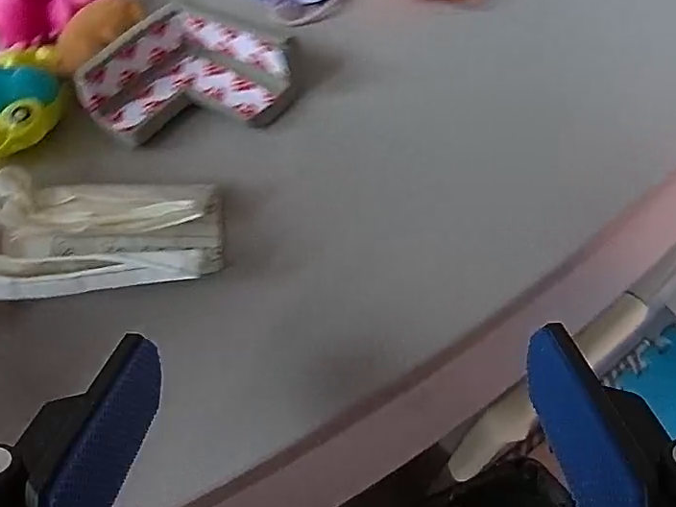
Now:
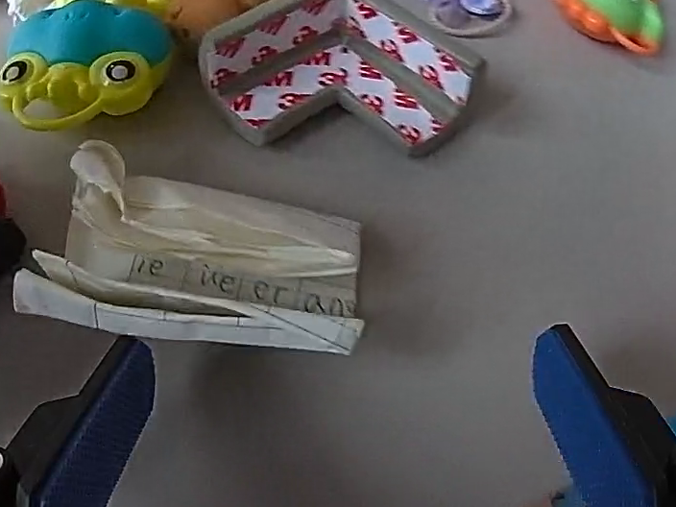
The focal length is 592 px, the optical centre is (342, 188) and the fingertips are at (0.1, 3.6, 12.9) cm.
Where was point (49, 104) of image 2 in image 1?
out of view
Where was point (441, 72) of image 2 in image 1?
[262, 55]
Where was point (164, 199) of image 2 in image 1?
[61, 197]
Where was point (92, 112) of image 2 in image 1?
[6, 150]
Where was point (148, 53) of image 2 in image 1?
[41, 97]
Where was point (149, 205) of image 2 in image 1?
[51, 203]
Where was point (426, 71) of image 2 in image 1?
[251, 58]
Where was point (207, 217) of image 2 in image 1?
[91, 201]
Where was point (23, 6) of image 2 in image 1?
out of view
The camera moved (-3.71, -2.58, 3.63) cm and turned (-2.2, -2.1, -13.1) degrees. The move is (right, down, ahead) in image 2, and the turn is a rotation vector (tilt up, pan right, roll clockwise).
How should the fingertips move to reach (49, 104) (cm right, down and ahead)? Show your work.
Match in image 1: out of view, so can't triangulate
Depth by eye ~ 14.9 cm
Right of the camera ~ -8.1 cm
Down from the camera ~ -2.3 cm
Offset = (right, down, depth) - fingertips = (-8.1, -2.3, 14.9) - (0.1, 3.6, 12.9) = (-8.2, -5.9, 2.0) cm
Between the fingers? no
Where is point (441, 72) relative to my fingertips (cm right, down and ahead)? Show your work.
Match in image 1: (262, 55)
Lens distortion: small
With the camera's turn undone = (262, 55) rotated by (2.2, 2.1, 13.1) degrees = (318, 19)
Parallax in x = 318 - 441 = -123 px
Pixels from centre = 318 - 342 = -24 px
Depth = (focal length * move right - pixels from centre * move ahead) / parallax = (592 * (-3.71) - (-24) * 3.63) / (-123) = (-2196.32 - (-87.12)) / (-123) = -2109.2 / (-123) = 17.1 cm
Right of the camera = (x - centre x) * depth / focal length = (441 - 342) * 17.1 / 592 = 2.9 cm
Down from the camera = (y - centre y) * depth / focal length = (72 - 188) * 17.1 / 592 = -3.4 cm
Offset = (right, down, depth) - fingertips = (2.9, -3.4, 17.1) - (0.1, 3.6, 12.9) = (2.8, -7.0, 4.2) cm
Between the fingers? no
